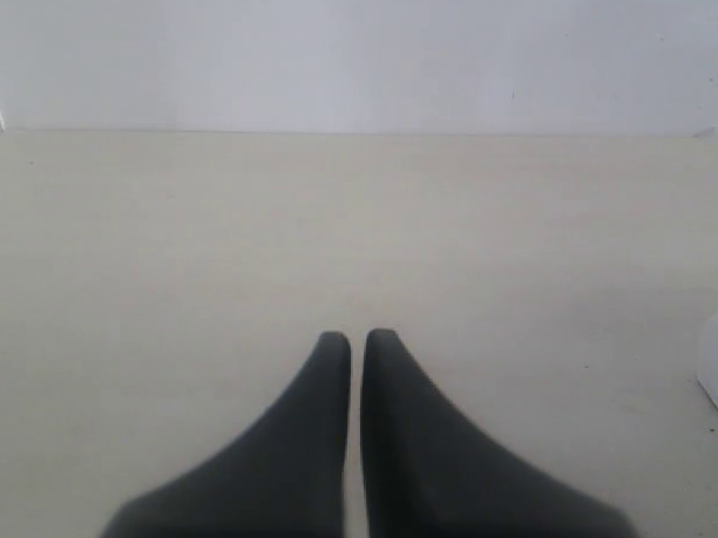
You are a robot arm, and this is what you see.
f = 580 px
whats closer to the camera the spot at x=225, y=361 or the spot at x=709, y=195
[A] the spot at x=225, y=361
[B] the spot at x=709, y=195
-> [A] the spot at x=225, y=361
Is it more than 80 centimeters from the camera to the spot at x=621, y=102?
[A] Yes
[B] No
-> [B] No
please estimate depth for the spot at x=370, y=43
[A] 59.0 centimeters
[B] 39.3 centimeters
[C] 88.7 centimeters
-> [A] 59.0 centimeters
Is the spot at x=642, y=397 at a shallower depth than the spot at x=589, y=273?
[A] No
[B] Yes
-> [B] Yes
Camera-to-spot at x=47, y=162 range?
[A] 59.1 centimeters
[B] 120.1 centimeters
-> [A] 59.1 centimeters
